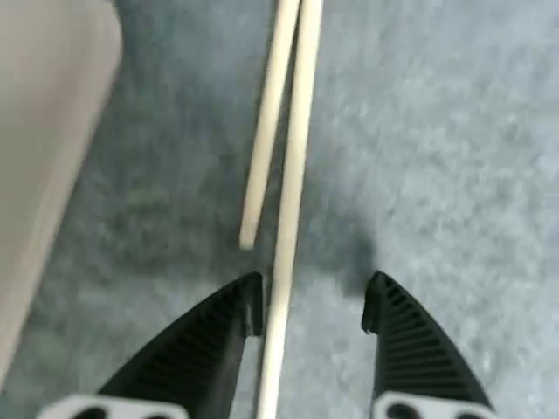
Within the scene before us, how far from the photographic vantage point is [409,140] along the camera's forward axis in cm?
12.3

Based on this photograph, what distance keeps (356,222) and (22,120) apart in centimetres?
10.8

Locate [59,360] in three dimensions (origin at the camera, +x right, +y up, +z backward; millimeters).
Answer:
(-75, -49, -128)

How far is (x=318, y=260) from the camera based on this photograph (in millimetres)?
127

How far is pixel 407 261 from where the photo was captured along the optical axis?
127 mm

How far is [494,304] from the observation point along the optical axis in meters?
0.13

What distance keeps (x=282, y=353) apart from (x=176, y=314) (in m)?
0.04

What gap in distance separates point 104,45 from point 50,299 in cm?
8.1

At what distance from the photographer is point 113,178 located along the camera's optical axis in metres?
0.12

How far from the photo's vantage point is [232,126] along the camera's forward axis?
122 millimetres

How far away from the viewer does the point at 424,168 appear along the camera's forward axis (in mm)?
124

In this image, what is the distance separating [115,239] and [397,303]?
0.09m

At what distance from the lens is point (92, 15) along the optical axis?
0.12 metres

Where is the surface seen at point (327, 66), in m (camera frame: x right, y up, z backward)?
(0.011, 0.044, -0.120)

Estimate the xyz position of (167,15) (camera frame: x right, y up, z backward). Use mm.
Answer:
(-37, 58, -118)

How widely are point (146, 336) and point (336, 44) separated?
11.0 cm

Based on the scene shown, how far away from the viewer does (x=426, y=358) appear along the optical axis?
3.51 inches

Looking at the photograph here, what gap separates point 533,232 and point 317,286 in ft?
0.23
